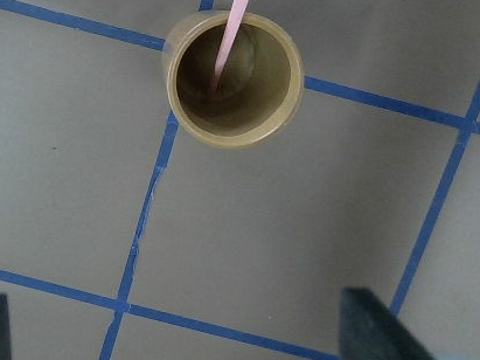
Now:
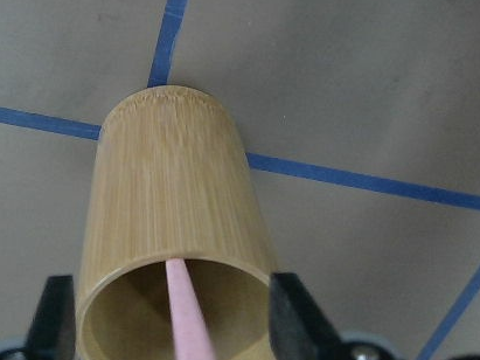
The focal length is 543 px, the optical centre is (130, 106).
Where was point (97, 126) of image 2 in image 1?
[162, 39]
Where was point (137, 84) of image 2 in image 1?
[192, 8]
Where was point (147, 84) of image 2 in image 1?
[198, 8]
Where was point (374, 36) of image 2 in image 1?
out of view
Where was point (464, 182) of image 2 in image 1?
[420, 97]
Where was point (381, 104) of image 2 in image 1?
[355, 30]
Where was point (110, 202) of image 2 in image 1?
[185, 29]
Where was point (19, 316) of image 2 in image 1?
[83, 212]
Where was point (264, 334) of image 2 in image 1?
[284, 101]
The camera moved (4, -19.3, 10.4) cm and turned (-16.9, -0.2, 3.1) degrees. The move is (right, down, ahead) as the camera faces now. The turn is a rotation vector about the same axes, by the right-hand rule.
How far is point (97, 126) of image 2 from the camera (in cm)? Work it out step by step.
Same point in image 1: (162, 39)
Lens distortion: small
With the camera's turn undone = (162, 39) rotated by (16.9, 0.2, -3.1) degrees = (158, -137)
Shift in y = -137 − 126 = -263 px
Pixels from centre = -137 − 106 = -243 px
Depth = (focal length × move down − pixels from centre × move ahead) ÷ shift = (543 × (-19.3) − (-243) × 10.4) ÷ (-263) = (-10479.9 − (-2527.2)) ÷ (-263) = -7952.7 ÷ (-263) = 30.2 cm
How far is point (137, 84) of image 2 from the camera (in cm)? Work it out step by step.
Same point in image 1: (192, 8)
Lens distortion: small
With the camera's turn undone = (192, 8) rotated by (16.9, 0.2, -3.1) degrees = (190, -176)
Shift in y = -176 − 84 = -260 px
Pixels from centre = -176 − 106 = -282 px
Depth = (focal length × move down − pixels from centre × move ahead) ÷ shift = (543 × (-19.3) − (-282) × 10.4) ÷ (-260) = (-10479.9 − (-2932.8)) ÷ (-260) = -7547.1 ÷ (-260) = 29.0 cm
